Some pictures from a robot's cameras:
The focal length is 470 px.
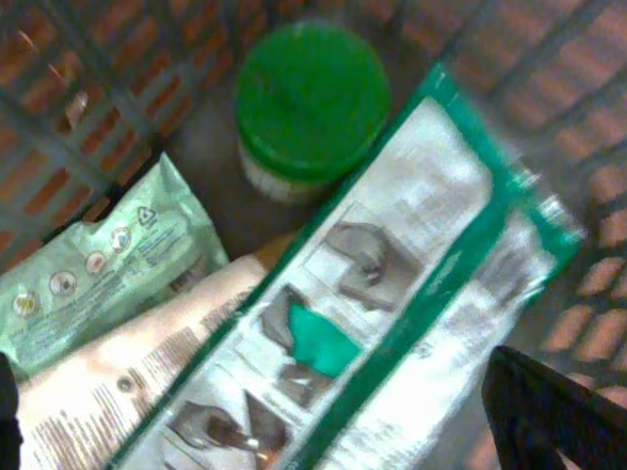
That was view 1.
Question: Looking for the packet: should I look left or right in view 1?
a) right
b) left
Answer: b) left

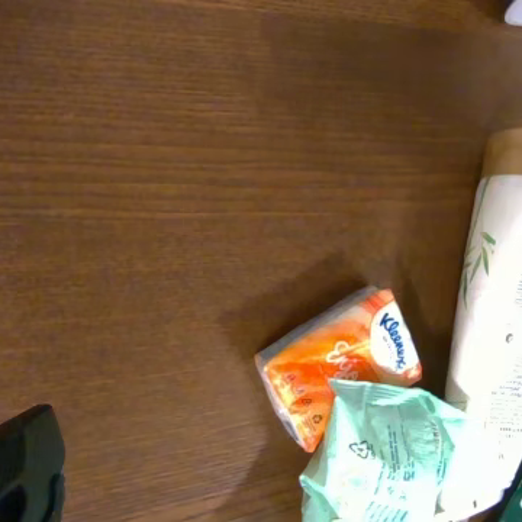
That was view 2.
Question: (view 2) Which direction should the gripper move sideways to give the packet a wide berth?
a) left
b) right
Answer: a) left

